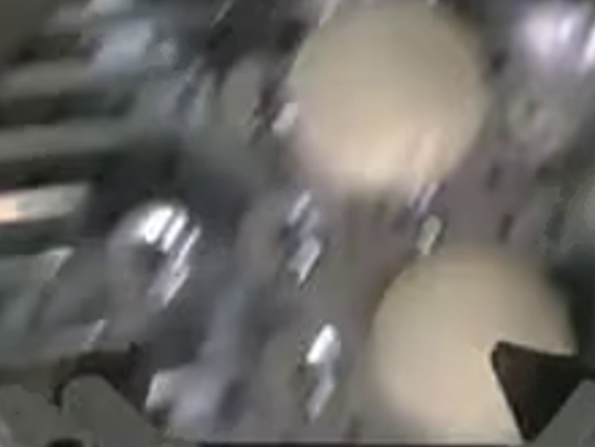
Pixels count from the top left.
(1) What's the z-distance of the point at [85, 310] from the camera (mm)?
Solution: 329 millimeters
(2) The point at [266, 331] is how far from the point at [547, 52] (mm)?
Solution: 159 millimeters
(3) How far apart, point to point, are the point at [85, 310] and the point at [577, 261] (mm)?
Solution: 195 millimeters
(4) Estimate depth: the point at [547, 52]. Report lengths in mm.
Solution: 357 millimeters
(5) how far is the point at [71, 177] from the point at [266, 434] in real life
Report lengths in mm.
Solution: 122 millimeters
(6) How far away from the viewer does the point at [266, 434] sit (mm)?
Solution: 345 millimeters
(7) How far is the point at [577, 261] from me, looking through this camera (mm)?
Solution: 363 millimeters
